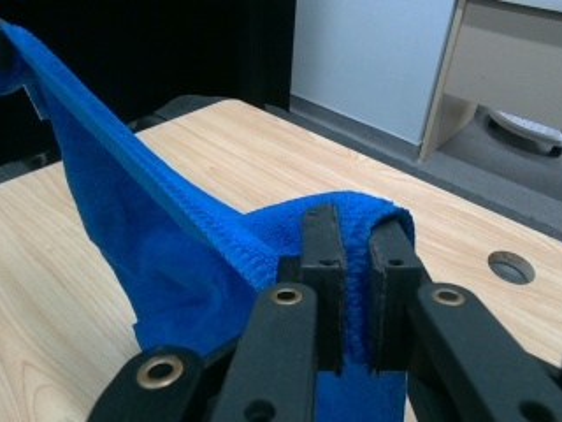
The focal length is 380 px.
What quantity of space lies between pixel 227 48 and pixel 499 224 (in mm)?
1388

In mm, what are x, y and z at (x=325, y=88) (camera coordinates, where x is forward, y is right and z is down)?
(1799, 216, -580)

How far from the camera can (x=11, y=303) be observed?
0.37 meters

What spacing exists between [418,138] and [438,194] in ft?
3.91

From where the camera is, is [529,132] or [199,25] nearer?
[199,25]

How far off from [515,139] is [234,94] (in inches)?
54.00

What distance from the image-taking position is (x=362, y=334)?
0.08m

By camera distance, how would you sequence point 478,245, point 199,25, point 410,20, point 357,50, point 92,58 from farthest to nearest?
point 357,50 > point 199,25 > point 410,20 > point 92,58 > point 478,245

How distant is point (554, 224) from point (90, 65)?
5.556 feet

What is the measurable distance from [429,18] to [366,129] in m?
0.54

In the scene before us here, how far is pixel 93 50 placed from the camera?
1256 millimetres

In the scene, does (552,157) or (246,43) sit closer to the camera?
(246,43)

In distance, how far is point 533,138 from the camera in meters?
1.67

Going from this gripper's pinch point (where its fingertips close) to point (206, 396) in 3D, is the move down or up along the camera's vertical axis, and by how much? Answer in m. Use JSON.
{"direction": "down", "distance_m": 0.022}

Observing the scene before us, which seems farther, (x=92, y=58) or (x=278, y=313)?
(x=92, y=58)

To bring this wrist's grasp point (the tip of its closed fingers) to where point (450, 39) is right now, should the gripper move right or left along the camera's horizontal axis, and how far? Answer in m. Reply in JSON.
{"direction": "right", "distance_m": 0.596}

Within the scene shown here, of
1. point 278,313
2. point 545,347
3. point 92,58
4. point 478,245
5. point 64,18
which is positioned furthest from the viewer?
point 92,58

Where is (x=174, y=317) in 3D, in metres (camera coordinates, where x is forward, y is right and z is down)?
(0.226, -0.061, 0.061)

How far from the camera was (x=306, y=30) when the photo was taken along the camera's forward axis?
171.1 centimetres

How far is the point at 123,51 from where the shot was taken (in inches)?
52.53

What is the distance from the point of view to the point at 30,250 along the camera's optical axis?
0.43 m

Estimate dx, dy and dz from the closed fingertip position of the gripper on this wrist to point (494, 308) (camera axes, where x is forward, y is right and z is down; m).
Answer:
(0.248, 0.193, 0.090)

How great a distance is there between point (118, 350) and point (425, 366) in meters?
0.33

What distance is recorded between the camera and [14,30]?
0.689 feet

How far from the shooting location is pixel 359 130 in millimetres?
1773

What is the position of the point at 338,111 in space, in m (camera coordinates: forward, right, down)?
(1.814, 0.277, -0.476)

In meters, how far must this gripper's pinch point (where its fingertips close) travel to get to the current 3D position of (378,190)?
0.41
